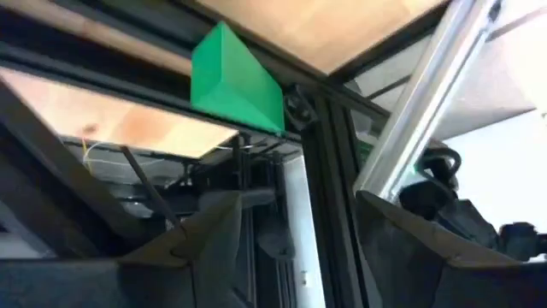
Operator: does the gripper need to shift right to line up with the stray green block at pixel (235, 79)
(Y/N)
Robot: N
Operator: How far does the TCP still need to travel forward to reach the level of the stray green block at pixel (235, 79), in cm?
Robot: 4.0
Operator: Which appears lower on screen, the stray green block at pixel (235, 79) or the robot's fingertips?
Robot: the robot's fingertips
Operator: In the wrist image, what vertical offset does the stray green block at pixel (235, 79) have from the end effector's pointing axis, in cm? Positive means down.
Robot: -4.5
